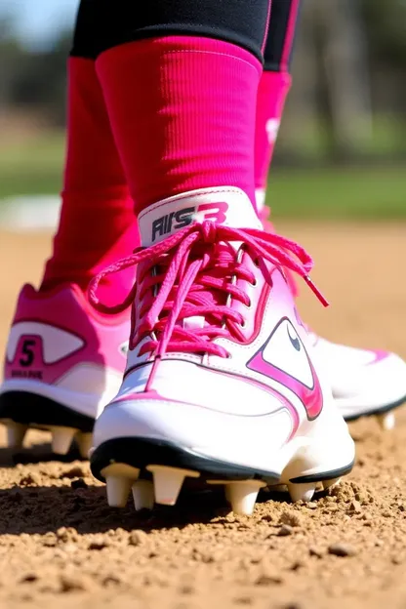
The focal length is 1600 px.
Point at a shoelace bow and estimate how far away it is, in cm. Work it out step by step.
Location: (198, 285)
Endpoints: (99, 310), (300, 246)
Size in the image = √((300 − 99)² + (310 − 246)²) = 211 px
Physical size ≈ 10.2 cm
Distance from the camera = focal length × physical size ÷ size in the image = 1600 × 10.2 ÷ 211 = 77.3 cm
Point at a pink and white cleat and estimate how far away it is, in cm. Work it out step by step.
Location: (217, 363)
Endpoints: (205, 190), (237, 512)
Size in the image = √((237 − 205)² + (512 − 190)²) = 324 px
Physical size ≈ 15.4 cm
Distance from the camera = focal length × physical size ÷ size in the image = 1600 × 15.4 ÷ 324 = 76.0 cm
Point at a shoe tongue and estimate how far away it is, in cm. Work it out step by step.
Location: (196, 211)
Endpoints: (139, 223), (251, 203)
Size in the image = √((251 − 139)² + (223 − 203)²) = 114 px
Physical size ≈ 5.6 cm
Distance from the camera = focal length × physical size ÷ size in the image = 1600 × 5.6 ÷ 114 = 78.6 cm
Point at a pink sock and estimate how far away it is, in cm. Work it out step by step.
Location: (90, 192)
Endpoints: (86, 286), (88, 60)
Size in the image = √((88 − 86)² + (286 − 60)²) = 226 px
Physical size ≈ 13.5 cm
Distance from the camera = focal length × physical size ÷ size in the image = 1600 × 13.5 ÷ 226 = 95.6 cm
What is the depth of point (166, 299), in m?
0.764
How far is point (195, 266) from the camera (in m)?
0.769
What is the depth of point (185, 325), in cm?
76.1
